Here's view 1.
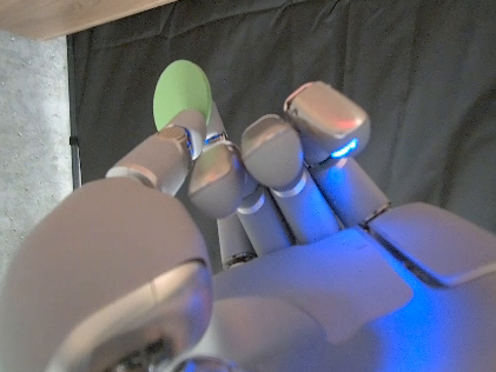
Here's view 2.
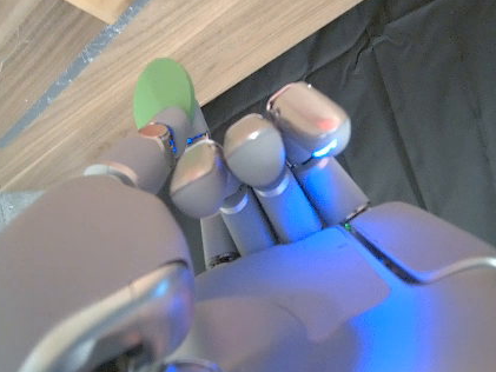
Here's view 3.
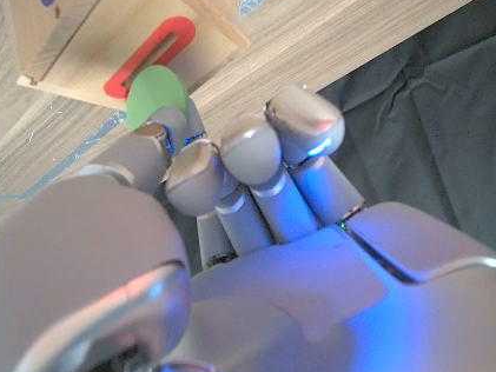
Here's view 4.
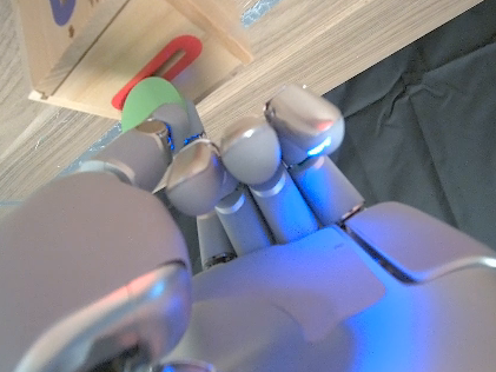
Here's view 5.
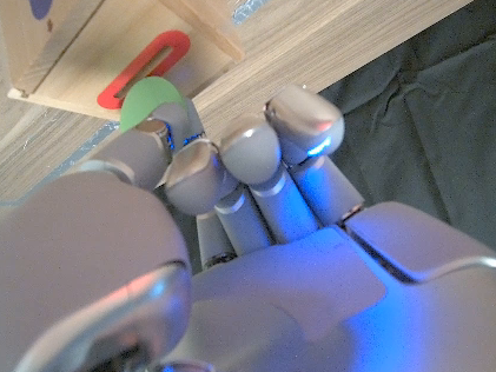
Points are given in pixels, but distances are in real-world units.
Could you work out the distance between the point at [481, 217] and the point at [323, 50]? It's about 348mm.
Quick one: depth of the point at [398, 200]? Roughly 465mm.
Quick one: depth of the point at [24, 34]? I'd estimate 121mm.
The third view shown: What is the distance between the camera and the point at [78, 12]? About 108mm.
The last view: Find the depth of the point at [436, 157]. It's roughly 441mm from the lens.
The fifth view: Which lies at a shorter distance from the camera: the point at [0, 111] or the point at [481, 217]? It's the point at [0, 111].
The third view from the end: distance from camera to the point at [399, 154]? Maybe 462mm.
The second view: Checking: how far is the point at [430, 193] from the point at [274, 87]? Roughly 343mm in a straight line.
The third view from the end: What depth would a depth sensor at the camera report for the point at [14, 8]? 132mm, roughly.
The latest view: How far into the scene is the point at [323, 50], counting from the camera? I'd say 367mm.
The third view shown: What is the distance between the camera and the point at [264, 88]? About 409mm from the camera.
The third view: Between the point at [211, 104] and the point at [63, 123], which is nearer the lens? It looks like the point at [63, 123] is nearer.
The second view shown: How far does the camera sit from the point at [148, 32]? The camera is 352mm from the point at [148, 32].
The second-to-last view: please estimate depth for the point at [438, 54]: Maybe 437mm.
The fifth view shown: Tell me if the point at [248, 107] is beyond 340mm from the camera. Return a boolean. True
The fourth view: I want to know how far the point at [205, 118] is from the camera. 408mm from the camera.
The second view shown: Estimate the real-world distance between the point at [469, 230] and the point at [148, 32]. Around 571mm.
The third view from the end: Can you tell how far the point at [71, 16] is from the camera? I'd estimate 109mm.
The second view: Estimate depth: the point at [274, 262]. 79mm from the camera.
